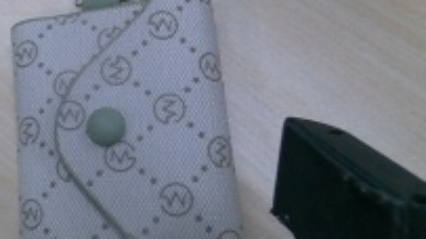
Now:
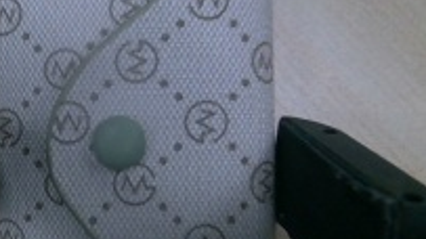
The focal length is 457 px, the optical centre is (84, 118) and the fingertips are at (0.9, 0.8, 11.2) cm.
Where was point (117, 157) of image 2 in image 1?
[105, 135]
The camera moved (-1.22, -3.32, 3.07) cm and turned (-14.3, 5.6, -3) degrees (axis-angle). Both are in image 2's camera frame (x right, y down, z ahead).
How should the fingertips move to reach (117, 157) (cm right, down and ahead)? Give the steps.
Same point in image 1: (105, 135)
Lens distortion: small
Without the rotation = (105, 135) rotated by (14.3, -5.6, 3) degrees = (62, 19)
Disparity in y = 19 - 157 = -138 px
Pixels from centre = 19 - 118 = -99 px
Depth = (focal length * move down - pixels from centre * move ahead) / disparity = (457 * (-3.32) - (-99) * 3.07) / (-138) = (-1517.24 - (-303.93)) / (-138) = -1213.31 / (-138) = 8.8 cm
Right of the camera = (x - centre x) * depth / focal length = (117 - 84) * 8.8 / 457 = 0.6 cm
Down from the camera = (y - centre y) * depth / focal length = (157 - 118) * 8.8 / 457 = 0.8 cm
From the fingertips = (right, down, depth) - fingertips = (0.6, 0.8, 8.8) - (0.9, 0.8, 11.2) = (-0.3, 0.0, -2.4) cm
If I closed now, would that point be between the fingertips? yes
